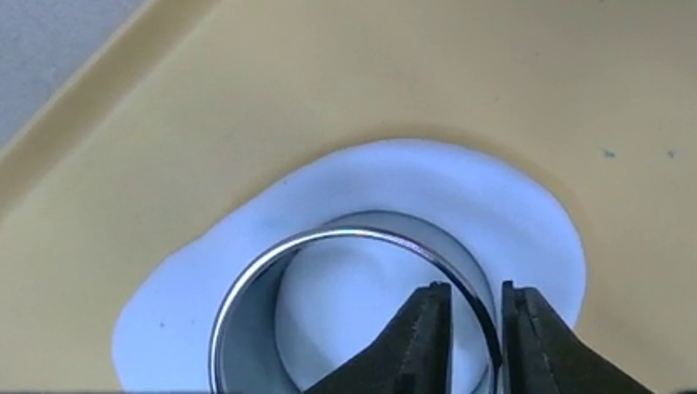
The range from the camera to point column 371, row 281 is 0.183 m.
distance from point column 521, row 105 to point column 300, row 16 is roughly 0.058 m
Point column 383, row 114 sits 0.180 m from the camera.
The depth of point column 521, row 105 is 0.171 m.
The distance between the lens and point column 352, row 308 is 0.185 m.
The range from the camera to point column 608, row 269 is 0.172 m.
